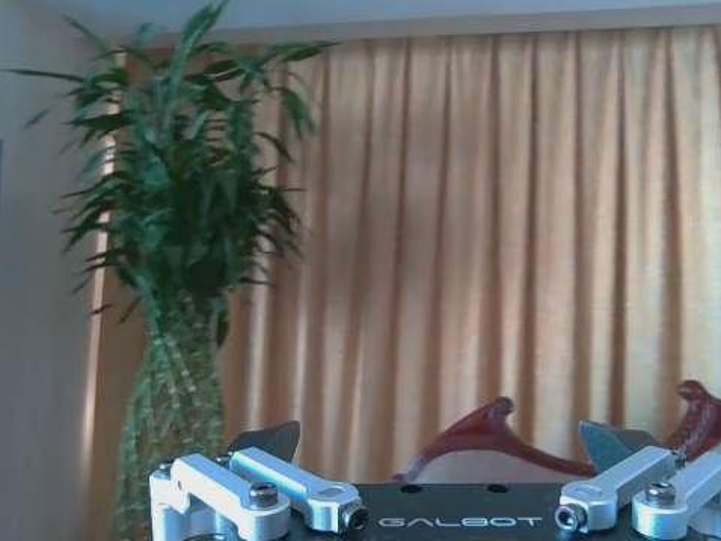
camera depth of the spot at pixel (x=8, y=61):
2.30 metres
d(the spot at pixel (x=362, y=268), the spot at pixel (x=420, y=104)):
0.74 metres
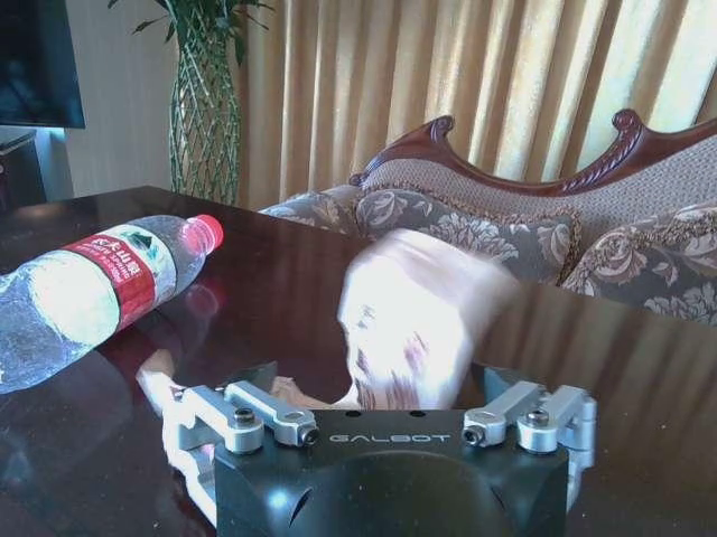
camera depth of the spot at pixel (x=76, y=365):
0.25 metres
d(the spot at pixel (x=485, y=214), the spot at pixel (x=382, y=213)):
0.33 metres
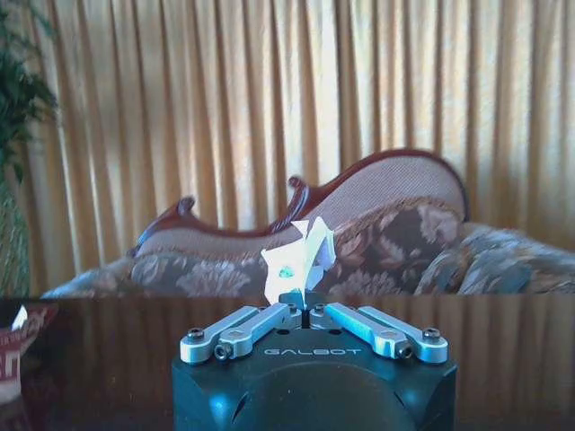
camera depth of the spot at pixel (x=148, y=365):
0.38 metres
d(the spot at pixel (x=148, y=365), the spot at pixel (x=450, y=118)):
2.24 metres
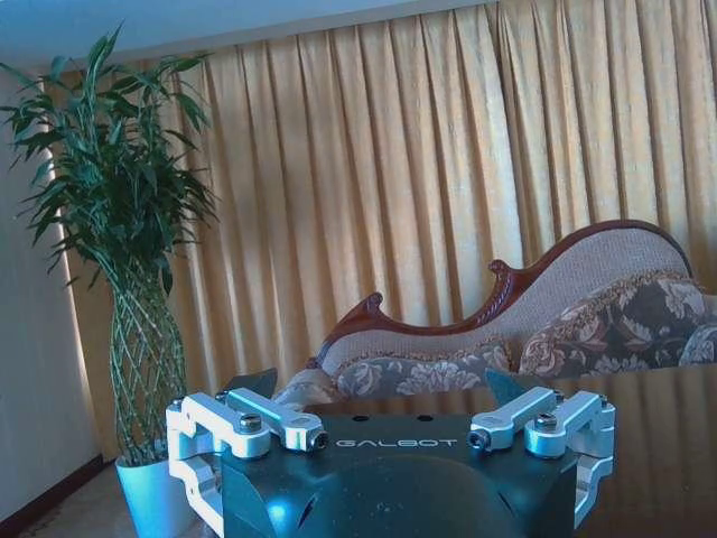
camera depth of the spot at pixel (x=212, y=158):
2.53 metres
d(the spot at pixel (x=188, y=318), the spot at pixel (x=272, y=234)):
0.70 metres
